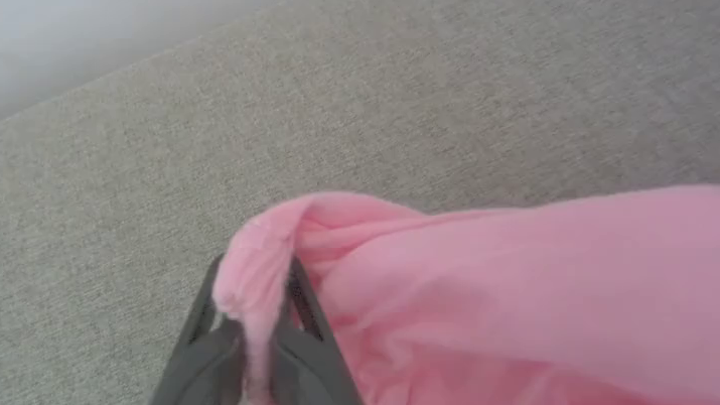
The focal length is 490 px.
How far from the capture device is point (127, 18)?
34.0 centimetres

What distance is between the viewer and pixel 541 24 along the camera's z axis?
0.222 meters

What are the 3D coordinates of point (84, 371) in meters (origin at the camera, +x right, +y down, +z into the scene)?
(-0.091, 0.056, 0.149)

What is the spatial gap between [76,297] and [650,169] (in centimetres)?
20.6

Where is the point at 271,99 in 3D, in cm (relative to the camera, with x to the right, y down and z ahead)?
(-3.7, -4.3, 20.5)

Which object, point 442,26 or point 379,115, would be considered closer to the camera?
point 379,115

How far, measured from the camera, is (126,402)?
14.5cm

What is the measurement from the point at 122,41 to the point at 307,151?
0.248m

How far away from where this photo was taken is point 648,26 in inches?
8.66

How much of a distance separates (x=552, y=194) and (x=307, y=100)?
3.83 inches

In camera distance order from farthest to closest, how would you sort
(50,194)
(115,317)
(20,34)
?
(20,34), (50,194), (115,317)

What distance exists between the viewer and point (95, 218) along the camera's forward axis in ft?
0.579

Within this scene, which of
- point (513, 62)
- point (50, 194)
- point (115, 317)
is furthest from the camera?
point (513, 62)

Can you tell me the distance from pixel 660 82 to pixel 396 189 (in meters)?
0.110

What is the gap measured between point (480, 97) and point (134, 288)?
149 millimetres

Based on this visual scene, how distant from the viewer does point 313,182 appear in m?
0.183

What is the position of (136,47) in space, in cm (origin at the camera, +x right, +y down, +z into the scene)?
(-17.1, -12.0, 36.3)

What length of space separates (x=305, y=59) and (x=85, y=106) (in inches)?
3.95

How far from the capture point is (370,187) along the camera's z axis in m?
0.182

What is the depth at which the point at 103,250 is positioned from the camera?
6.69 inches

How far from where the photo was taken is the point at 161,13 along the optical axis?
35.1 centimetres

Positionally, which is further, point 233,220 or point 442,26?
point 442,26

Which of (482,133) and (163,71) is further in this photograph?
(163,71)
